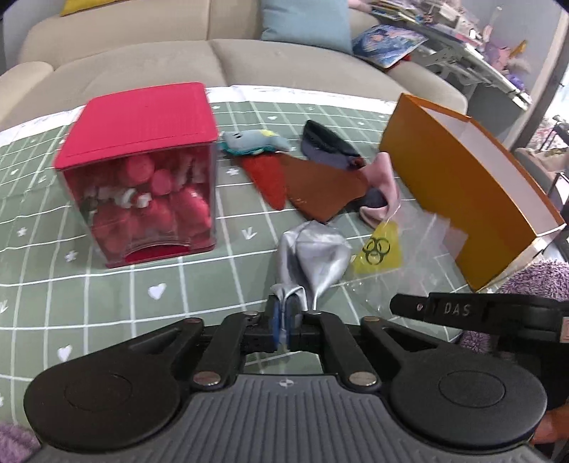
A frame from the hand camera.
Question: What distance separates the beige sofa at (142, 53) from the camera? A rough figure will do.
Answer: Around 64 cm.

Question: how far is it the beige sofa at (142, 53) to the pink cloth at (382, 185)
A rough figure will do.
Answer: Around 90 cm, point to point.

Question: Identify the one closer to the camera: the dark cloth at (327, 142) or the grey-blue plush at (252, 142).
Answer: It looks like the grey-blue plush is nearer.

Question: Depth estimate for the pink cloth at (382, 185), please. A rough figure will do.
Answer: It's 29 cm away.

Question: How do the open orange box at (458, 185) and the green grid tablecloth at (177, 285) compare, which is closer to the camera?
Answer: It's the green grid tablecloth.

Question: What's the range from the camera to point (209, 414)? A rough figure will do.
Answer: It's about 4 cm away.

